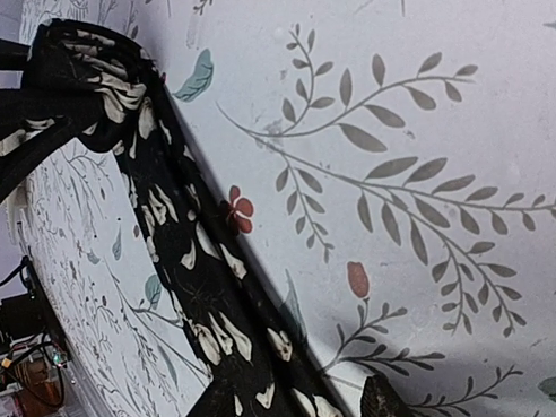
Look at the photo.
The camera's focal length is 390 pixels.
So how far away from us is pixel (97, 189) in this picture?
22.2 centimetres
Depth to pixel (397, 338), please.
8.8 centimetres
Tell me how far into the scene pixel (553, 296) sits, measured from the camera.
6.1 centimetres
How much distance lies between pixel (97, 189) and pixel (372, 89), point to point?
19.4 centimetres
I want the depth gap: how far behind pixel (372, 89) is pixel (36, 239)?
36.8 centimetres
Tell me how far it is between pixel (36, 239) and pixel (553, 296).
54.4 centimetres
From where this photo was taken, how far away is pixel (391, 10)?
7.5 centimetres
